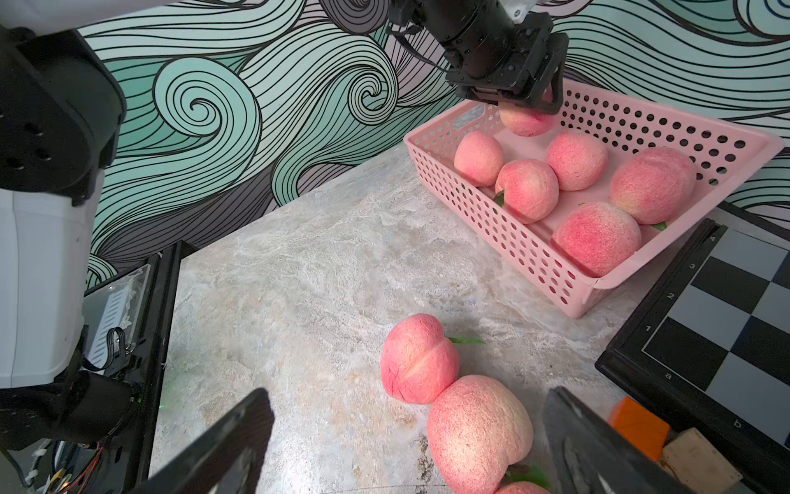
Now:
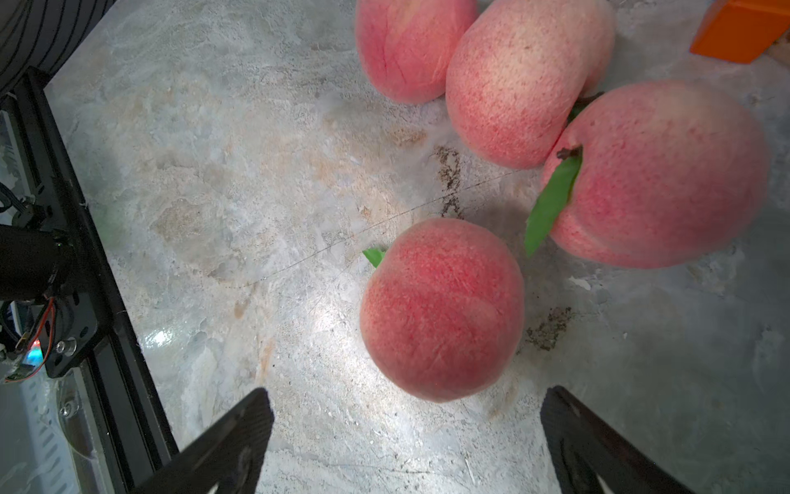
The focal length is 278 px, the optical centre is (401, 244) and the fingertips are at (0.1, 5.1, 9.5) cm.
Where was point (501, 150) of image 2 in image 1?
[453, 489]
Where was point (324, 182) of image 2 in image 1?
[335, 428]
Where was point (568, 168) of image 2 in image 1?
out of view
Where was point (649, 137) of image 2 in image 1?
out of view
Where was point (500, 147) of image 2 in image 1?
[452, 488]
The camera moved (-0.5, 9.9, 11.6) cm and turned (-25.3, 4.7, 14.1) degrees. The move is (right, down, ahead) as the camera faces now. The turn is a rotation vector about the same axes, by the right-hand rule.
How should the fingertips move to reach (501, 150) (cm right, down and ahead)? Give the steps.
Same point in image 1: (453, 489)
Lens distortion: small, but non-square pixels can throw off triangulation
Estimated depth ≈ 14.1 cm
Right of the camera ≈ 5.1 cm
Down from the camera ≈ -4.5 cm
Offset = (right, down, depth) − fingertips = (5.1, -4.5, 14.1) − (0.1, 5.1, 9.5) = (5.0, -9.6, 4.6) cm
Between the fingers? no
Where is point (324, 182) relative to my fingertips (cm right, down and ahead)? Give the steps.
Same point in image 1: (335, 428)
Lens distortion: small, but non-square pixels can throw off triangulation
Estimated depth ≈ 21.3 cm
Right of the camera ≈ -5.9 cm
Down from the camera ≈ -4.4 cm
Offset = (right, down, depth) − fingertips = (-5.9, -4.4, 21.3) − (0.1, 5.1, 9.5) = (-6.0, -9.5, 11.8) cm
Between the fingers? no
